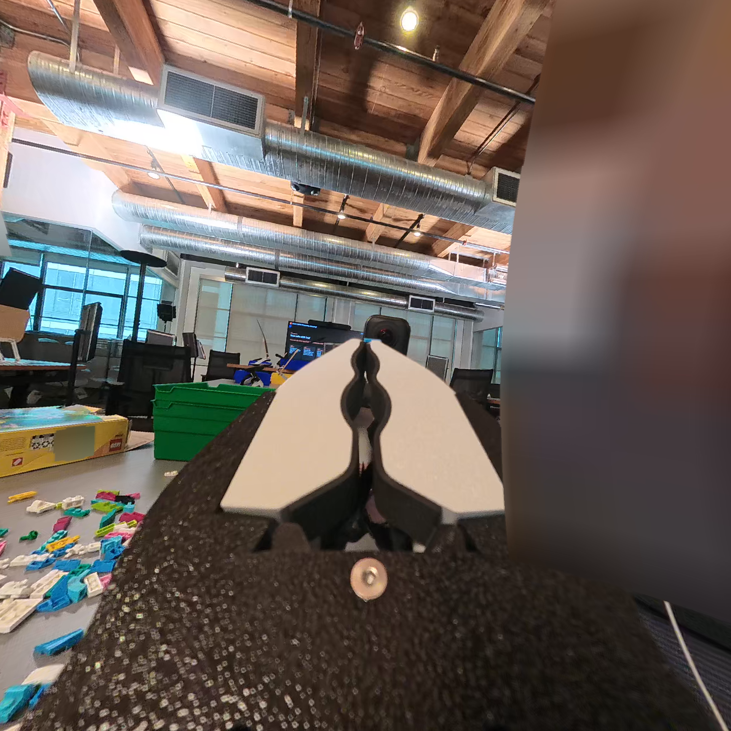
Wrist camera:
The photo places the point at (0, 636) at a depth of 0.2 m.
